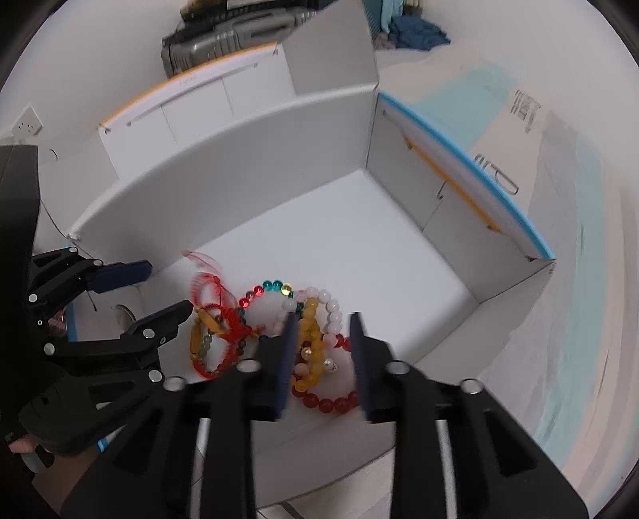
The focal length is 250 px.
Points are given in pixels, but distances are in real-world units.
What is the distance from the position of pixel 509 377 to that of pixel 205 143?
38.6 cm

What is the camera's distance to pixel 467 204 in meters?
0.19

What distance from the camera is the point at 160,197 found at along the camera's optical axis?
0.577 feet

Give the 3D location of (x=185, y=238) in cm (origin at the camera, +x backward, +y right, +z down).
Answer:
(-22.9, -15.0, -2.3)

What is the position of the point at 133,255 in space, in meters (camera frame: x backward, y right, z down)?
(-0.197, -0.200, -0.005)

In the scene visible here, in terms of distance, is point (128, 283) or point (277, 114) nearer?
point (128, 283)

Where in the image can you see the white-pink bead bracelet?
(333, 309)

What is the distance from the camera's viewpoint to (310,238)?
0.860 feet

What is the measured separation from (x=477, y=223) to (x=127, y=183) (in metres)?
0.30

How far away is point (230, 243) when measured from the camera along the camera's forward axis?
0.26 metres

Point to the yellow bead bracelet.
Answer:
(312,331)

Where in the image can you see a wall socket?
(28, 123)

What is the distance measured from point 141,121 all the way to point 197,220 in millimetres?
248

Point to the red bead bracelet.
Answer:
(331,403)

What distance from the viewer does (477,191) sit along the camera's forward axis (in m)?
0.17

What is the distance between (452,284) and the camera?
241mm

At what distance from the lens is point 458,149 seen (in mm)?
166

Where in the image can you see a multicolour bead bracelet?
(271,286)

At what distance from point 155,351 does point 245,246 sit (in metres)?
0.16

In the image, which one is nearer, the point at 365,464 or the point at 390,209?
the point at 365,464

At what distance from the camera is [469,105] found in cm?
44.4

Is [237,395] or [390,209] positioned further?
[390,209]
